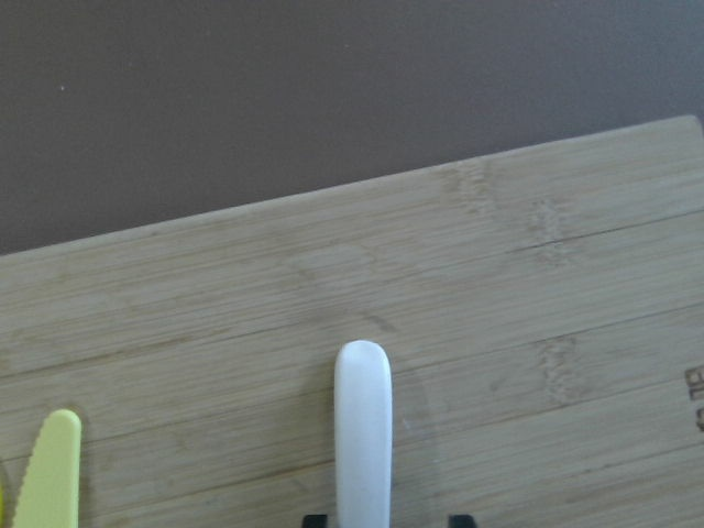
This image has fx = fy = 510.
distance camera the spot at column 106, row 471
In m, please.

Approximately 0.160 m.

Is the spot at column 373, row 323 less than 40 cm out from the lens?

yep

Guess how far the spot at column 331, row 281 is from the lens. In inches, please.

It's about 6.6 in away.

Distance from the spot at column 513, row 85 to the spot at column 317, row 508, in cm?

Approximately 16.3 cm.

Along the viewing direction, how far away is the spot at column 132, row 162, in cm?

Looks like 18.1 cm.

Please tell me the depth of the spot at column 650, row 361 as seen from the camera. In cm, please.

Estimated at 16.7 cm.

